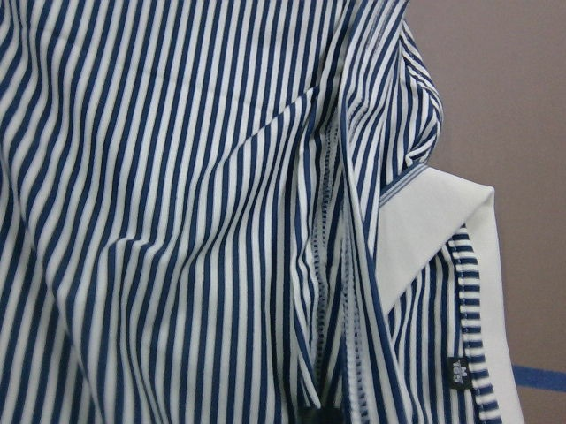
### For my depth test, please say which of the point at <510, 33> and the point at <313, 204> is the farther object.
The point at <510, 33> is more distant.

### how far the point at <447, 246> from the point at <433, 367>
Approximately 5.9 cm.

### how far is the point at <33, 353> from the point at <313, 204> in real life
Roughly 12.8 cm in a straight line.

